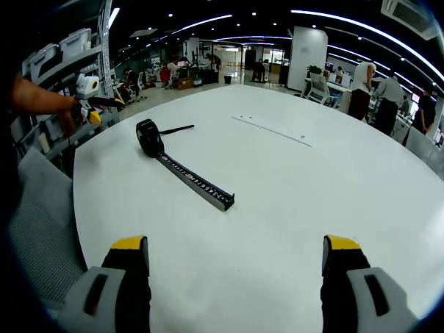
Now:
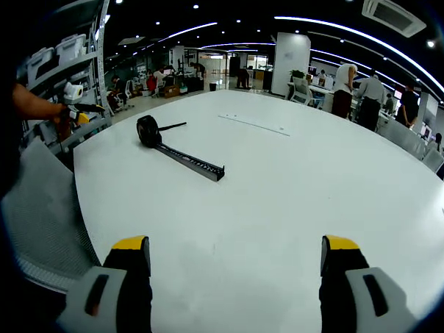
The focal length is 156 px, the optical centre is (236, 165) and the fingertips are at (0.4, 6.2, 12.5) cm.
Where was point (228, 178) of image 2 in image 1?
[237, 207]
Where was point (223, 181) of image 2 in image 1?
[231, 209]
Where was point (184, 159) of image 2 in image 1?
[188, 178]
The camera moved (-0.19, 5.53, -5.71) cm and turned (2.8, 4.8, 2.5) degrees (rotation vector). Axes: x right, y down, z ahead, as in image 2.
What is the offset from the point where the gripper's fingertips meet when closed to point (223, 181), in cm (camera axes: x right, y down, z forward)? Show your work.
Same point in image 1: (231, 209)
Lens distortion: small
With the camera's turn undone = (231, 209) rotated by (-2.8, -4.8, -2.5) degrees = (220, 218)
Parallax in y = 218 − 181 = 37 px
Pixels from centre = 218 − 165 = 53 px
Depth = (focal length × move down − pixels from centre × move ahead) ÷ parallax = (156 × 5.53 − 53 × (-5.71)) ÷ 37 = (862.68 − (-302.63)) ÷ 37 = 1165.31 ÷ 37 = 31.5 cm
Right of the camera ≈ -2.8 cm
Down from the camera ≈ 3.2 cm
Offset = (right, down, depth) − fingertips = (-2.8, 3.2, 31.5) − (0.4, 6.2, 12.5) = (-3.2, -3.0, 19.0) cm
Would the fingertips close on that exact spot? no
